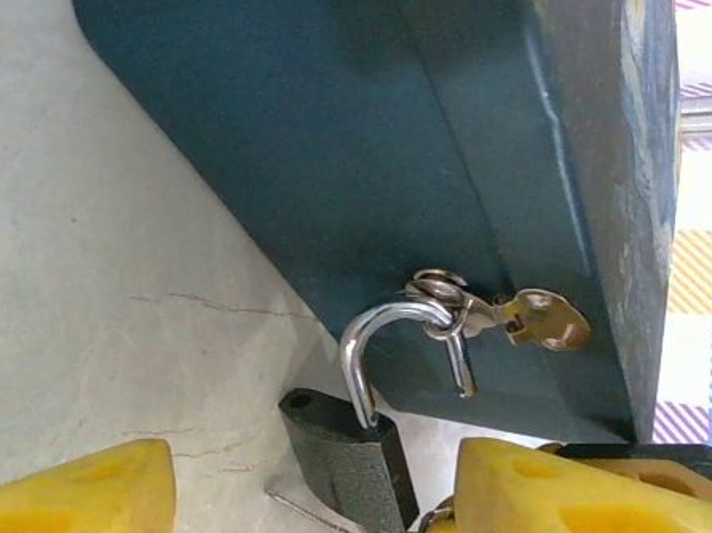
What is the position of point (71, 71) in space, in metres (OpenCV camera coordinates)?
(-0.048, -0.033, 0.100)

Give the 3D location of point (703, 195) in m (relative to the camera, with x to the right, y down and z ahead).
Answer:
(0.360, -0.075, 0.673)

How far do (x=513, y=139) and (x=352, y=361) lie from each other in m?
0.062

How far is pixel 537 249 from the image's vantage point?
0.106 meters

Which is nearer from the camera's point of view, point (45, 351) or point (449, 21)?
point (449, 21)

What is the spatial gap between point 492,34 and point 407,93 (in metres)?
0.017

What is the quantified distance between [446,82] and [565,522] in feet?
0.178

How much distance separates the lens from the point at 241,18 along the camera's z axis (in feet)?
0.281

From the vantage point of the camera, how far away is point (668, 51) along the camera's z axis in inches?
6.89

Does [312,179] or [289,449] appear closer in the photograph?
[312,179]

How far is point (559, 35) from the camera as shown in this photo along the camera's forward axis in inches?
3.10

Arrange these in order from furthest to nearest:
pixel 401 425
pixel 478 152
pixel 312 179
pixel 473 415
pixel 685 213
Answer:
pixel 685 213, pixel 401 425, pixel 473 415, pixel 312 179, pixel 478 152

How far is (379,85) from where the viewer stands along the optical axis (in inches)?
3.45

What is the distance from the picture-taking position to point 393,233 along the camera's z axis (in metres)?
0.118

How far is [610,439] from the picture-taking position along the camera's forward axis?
0.534ft

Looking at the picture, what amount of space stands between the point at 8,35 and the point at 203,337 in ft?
0.224

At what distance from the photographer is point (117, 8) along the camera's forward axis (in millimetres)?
94

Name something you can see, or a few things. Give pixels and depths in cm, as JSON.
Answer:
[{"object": "padlock", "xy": [348, 454], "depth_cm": 14.2}, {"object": "painted box", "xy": [334, 93], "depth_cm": 9.2}]
